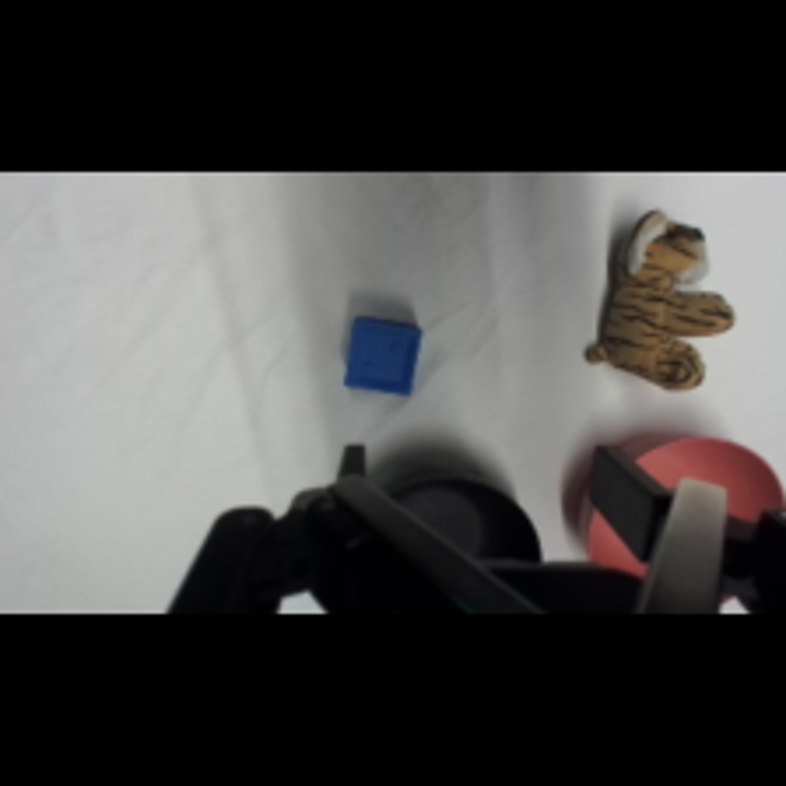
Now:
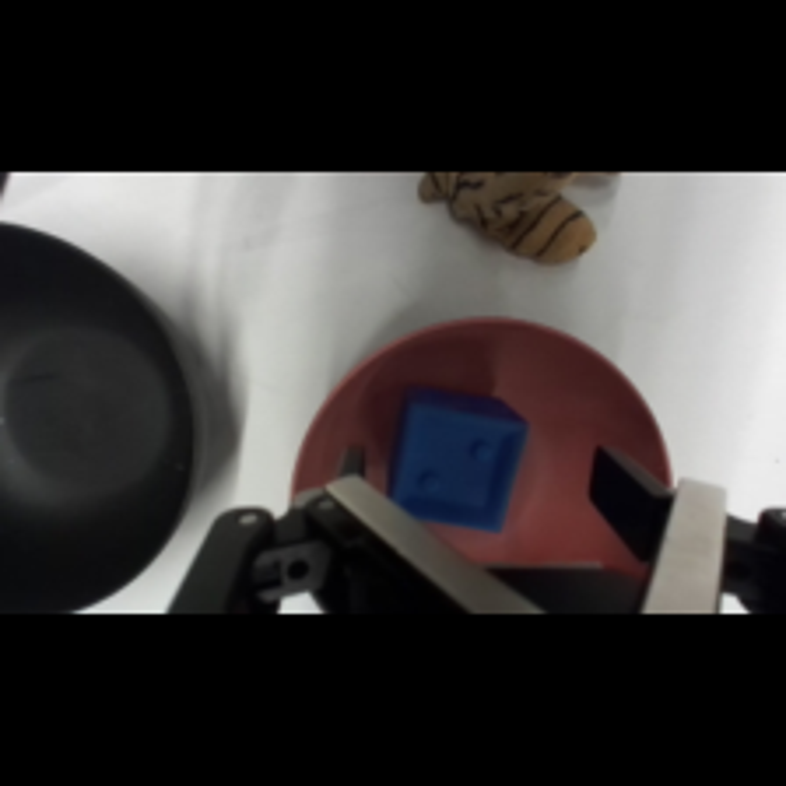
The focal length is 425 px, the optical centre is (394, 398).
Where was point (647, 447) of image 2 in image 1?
[753, 469]
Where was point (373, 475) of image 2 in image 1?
[595, 514]
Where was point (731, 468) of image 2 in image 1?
out of view
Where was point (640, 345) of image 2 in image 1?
[729, 396]
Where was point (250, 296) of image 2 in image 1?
[502, 444]
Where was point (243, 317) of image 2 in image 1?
[501, 456]
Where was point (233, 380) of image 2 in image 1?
[504, 489]
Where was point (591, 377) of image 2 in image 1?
[716, 445]
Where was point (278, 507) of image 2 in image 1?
[544, 543]
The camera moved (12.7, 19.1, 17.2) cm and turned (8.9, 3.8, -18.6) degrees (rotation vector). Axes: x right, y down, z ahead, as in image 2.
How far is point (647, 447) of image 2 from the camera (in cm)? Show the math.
In image 1: (753, 469)
Lens distortion: small
Without the rotation = (753, 469) rotated by (-8.9, -3.8, 18.6) degrees = (675, 642)
Shift in y = 642 - 447 = 195 px
Pixels from centre = 642 - 398 = 244 px
Depth = (focal length * move down - pixels from centre * move ahead) / shift = (425 * 19.1 - 244 * 17.2) / 195 = (8117.5 - 4196.8) / 195 = 3920.7 / 195 = 20.1 cm
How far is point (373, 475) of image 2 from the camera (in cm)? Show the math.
In image 1: (595, 514)
Lens distortion: small
Without the rotation = (595, 514) rotated by (-8.9, -3.8, 18.6) degrees = (514, 641)
Shift in y = 641 - 475 = 166 px
Pixels from centre = 641 - 398 = 243 px
Depth = (focal length * move down - pixels from centre * move ahead) / shift = (425 * 19.1 - 243 * 17.2) / 166 = (8117.5 - 4179.6) / 166 = 3937.9 / 166 = 23.7 cm
